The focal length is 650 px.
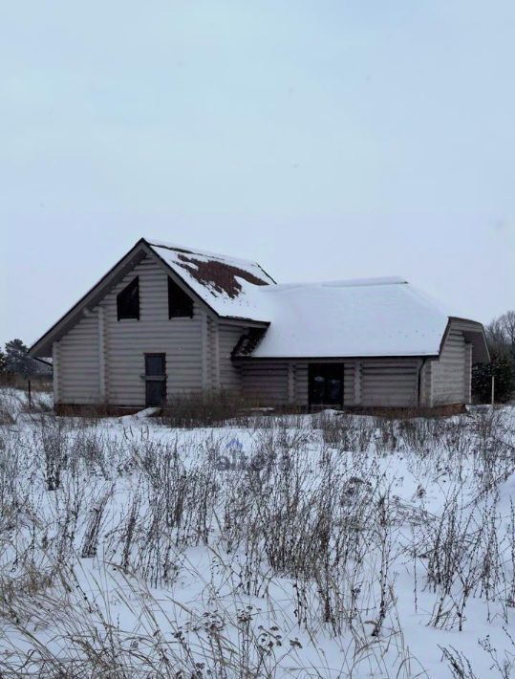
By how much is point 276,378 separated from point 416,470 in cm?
1260

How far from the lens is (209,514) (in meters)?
7.09

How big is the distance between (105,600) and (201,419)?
12323mm

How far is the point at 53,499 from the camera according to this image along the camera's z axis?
7.78 metres

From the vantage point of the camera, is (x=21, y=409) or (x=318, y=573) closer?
(x=318, y=573)

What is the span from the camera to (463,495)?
26.7ft

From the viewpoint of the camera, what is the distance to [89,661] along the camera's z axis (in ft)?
11.9

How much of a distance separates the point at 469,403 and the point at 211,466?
18.1m

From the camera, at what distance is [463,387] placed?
24188mm

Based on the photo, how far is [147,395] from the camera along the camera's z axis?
862 inches

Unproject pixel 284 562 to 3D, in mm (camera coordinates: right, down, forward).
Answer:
(222, 1854, 5426)

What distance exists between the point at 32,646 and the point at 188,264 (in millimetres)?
18288

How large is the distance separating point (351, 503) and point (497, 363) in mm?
29480

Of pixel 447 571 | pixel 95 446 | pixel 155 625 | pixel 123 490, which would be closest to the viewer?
pixel 155 625

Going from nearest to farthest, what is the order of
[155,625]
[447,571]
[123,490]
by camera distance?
[155,625] → [447,571] → [123,490]

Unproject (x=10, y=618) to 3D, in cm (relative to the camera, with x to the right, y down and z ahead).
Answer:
(-164, 186, 436)

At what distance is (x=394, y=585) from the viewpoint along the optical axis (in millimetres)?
5180

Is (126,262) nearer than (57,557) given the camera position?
No

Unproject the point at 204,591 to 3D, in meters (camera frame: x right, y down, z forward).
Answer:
(-0.41, 1.95, 5.05)

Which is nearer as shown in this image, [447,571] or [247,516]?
[447,571]

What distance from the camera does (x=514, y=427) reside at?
15375 millimetres

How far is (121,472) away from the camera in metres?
9.09

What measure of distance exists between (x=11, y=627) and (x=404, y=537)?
3.66m
